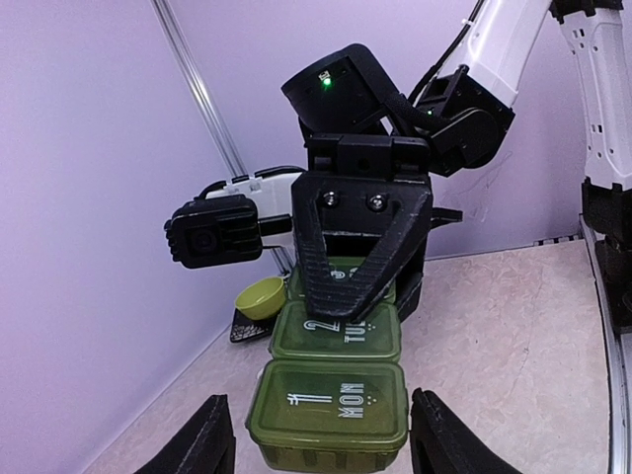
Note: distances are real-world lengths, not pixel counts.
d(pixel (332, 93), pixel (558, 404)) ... 353 millimeters
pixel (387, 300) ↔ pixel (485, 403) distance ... 293 millimeters
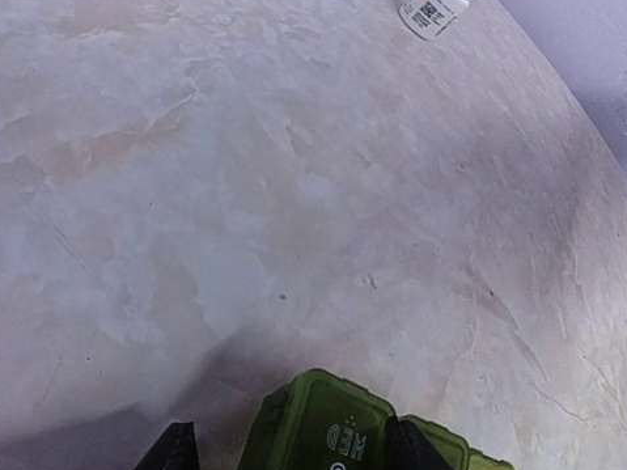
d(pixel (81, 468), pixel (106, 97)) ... 105 millimeters
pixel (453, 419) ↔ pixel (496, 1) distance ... 571 millimeters
